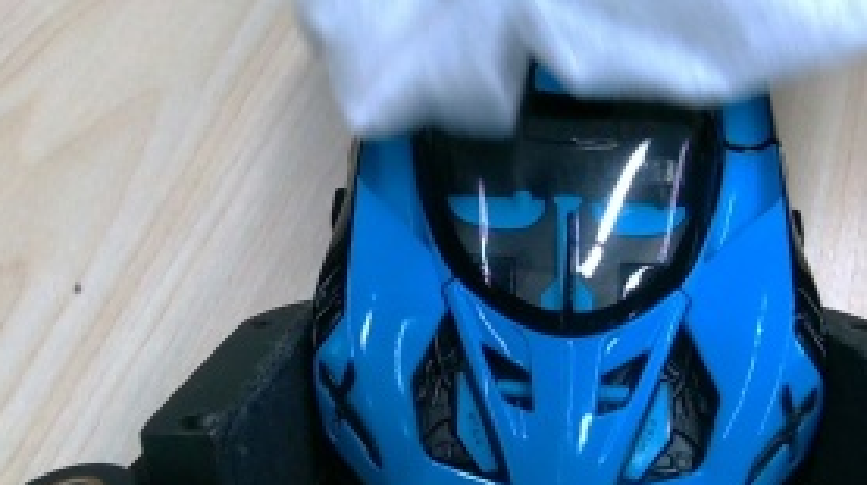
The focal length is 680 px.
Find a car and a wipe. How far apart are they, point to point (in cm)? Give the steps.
Car: at (568, 317), depth ≈ 7.8 cm
Wipe: at (677, 14), depth ≈ 7.9 cm
Offset in the image plane ≈ 3.8 cm
Depth offset = 7.9 - 7.8 = 0.1 cm
Total distance = √(offset in the image plane² + depth offset²) = √(3.8² + 0.1²) = 3.8 cm
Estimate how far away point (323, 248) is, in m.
0.120
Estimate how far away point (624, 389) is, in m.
0.076
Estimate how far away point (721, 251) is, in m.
0.082
